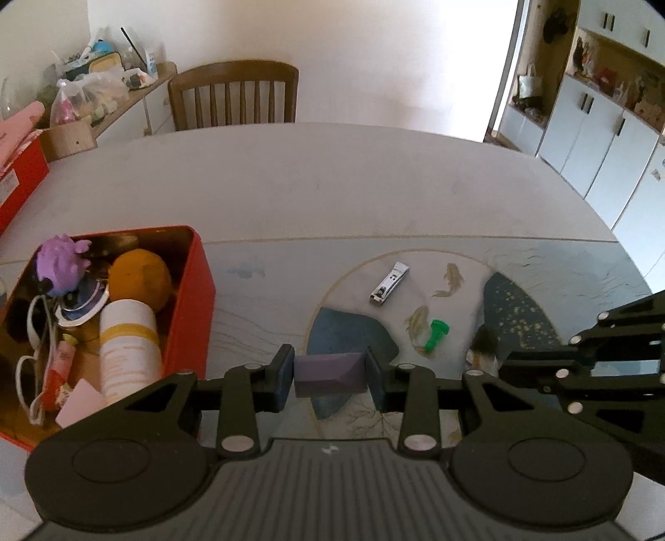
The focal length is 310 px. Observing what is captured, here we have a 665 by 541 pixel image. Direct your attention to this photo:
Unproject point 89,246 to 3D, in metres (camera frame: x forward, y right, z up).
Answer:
(0.206, -0.204, 0.027)

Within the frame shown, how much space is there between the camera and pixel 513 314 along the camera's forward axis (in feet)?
0.857

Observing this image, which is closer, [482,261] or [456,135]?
[482,261]

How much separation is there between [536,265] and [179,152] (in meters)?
0.529

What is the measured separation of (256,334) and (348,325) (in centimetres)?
7.2

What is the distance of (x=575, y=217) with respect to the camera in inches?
15.63

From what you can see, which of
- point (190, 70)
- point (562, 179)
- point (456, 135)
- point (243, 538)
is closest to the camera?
point (243, 538)

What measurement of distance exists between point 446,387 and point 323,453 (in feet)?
0.177

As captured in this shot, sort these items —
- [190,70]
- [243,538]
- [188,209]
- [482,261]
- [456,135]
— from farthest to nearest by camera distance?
1. [456,135]
2. [190,70]
3. [188,209]
4. [482,261]
5. [243,538]

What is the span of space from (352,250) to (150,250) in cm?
18.6

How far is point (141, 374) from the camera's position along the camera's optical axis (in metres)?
0.153

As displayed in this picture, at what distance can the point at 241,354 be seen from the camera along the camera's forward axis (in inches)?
8.76

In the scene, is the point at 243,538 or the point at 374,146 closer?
the point at 243,538

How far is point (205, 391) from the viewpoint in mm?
88

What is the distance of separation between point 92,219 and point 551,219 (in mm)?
653

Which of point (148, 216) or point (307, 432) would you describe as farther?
point (148, 216)

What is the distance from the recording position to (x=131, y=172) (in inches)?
15.29

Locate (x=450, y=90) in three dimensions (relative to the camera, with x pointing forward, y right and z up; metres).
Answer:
(1.033, 0.493, 0.758)

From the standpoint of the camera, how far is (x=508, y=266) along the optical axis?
0.305 metres

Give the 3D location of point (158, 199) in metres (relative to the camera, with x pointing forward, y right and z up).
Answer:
(0.343, -0.216, 0.098)

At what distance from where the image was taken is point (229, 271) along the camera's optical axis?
0.274 metres

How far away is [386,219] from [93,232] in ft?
1.169

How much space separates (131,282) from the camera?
0.617 feet
